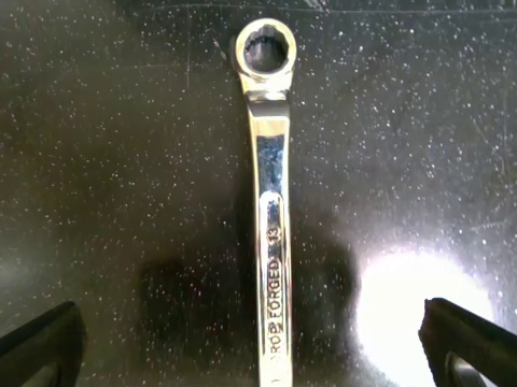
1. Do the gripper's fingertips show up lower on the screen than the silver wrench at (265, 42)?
Yes.
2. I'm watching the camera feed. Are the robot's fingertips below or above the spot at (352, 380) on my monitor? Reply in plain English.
In the photo, the robot's fingertips are above the spot at (352, 380).
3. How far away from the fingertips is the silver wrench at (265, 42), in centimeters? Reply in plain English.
10.1 cm from the fingertips.
